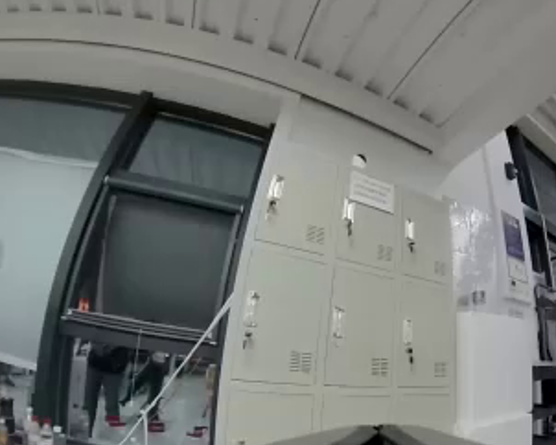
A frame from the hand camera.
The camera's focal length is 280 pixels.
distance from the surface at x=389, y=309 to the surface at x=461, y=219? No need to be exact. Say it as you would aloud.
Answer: Seventy-two centimetres
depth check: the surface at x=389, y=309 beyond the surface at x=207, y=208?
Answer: No
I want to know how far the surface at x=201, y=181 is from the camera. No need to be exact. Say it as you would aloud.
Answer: One hundred ninety-seven centimetres
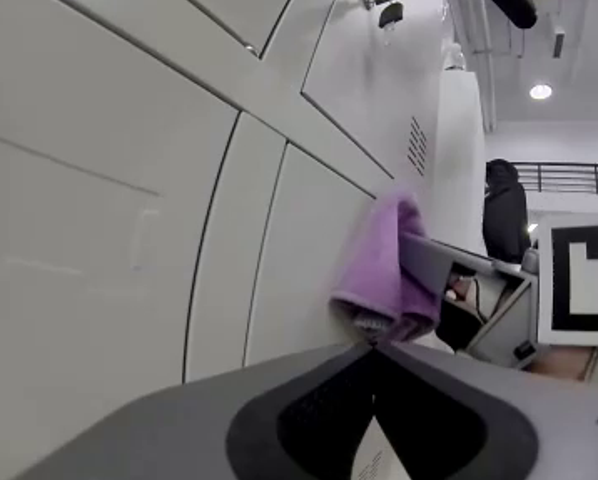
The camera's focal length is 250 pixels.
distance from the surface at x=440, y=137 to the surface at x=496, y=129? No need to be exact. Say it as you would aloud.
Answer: Six hundred fifty-one centimetres
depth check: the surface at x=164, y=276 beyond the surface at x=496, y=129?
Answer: No
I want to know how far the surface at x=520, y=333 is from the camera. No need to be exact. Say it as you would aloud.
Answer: Ten centimetres
